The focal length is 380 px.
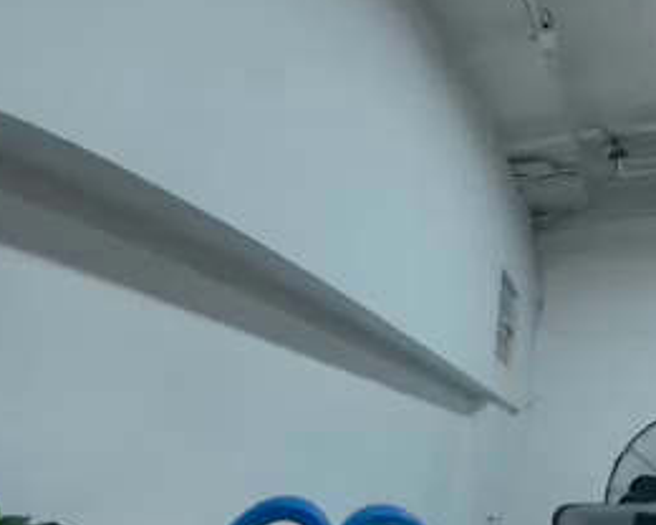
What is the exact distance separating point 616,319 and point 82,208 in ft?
10.571

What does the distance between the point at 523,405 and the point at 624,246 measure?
1548 mm

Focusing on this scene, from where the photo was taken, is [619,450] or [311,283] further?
[619,450]

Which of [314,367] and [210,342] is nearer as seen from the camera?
[210,342]

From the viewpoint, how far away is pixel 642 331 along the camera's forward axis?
2319 millimetres

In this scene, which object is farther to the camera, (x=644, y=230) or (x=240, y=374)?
(x=644, y=230)

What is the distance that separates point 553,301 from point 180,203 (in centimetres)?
302.6

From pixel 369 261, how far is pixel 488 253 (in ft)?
3.876

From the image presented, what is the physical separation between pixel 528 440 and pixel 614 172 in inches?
81.22

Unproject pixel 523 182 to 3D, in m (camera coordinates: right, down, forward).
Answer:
(1.470, -0.670, 2.855)

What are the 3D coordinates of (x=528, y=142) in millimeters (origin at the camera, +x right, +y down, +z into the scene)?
(1326, -872, 2515)

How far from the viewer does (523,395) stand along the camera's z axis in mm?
2530

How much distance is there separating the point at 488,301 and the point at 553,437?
50.99 inches

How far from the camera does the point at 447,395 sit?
1893 millimetres

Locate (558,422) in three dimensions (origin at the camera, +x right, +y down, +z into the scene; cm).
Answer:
(171.6, 106.6, 235.2)

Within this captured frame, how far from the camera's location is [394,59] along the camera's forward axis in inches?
59.88

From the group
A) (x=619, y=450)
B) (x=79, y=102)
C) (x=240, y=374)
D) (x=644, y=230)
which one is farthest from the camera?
(x=644, y=230)

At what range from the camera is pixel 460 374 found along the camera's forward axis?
173.5 cm

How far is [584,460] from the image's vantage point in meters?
2.100

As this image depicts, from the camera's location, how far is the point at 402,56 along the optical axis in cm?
157.7

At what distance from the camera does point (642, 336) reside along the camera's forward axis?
2.304m

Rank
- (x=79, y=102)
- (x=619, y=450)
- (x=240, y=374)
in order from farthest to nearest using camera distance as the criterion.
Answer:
1. (x=619, y=450)
2. (x=240, y=374)
3. (x=79, y=102)

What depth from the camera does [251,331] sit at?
1.006 metres
